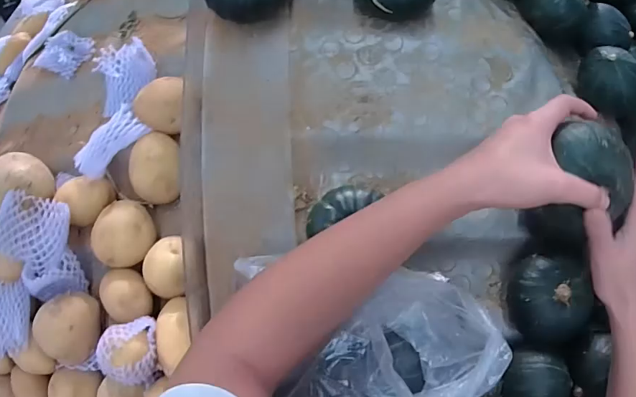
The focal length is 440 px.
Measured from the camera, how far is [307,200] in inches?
18.68

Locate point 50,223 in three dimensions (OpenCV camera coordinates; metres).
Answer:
(-0.291, 0.009, 0.418)

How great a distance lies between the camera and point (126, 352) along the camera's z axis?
1.255 ft

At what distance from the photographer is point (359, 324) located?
0.305m

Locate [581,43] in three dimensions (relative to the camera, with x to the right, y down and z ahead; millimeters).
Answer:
(358, -246, 528)

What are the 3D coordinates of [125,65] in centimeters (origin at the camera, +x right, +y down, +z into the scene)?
(-23.8, -17.6, 49.9)

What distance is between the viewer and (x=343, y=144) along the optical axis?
484mm

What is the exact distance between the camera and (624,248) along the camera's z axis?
0.951ft

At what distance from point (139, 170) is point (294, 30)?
235 millimetres

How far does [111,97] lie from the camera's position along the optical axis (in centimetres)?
50.4

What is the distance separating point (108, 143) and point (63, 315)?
0.188 meters

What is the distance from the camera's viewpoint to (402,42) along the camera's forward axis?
49.1 centimetres

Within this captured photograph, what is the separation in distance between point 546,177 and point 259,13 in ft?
1.151

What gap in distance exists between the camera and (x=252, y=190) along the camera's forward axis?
1.569ft

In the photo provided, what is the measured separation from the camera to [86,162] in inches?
17.45

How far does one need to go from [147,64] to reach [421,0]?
12.78 inches

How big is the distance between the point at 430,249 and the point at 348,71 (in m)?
0.225
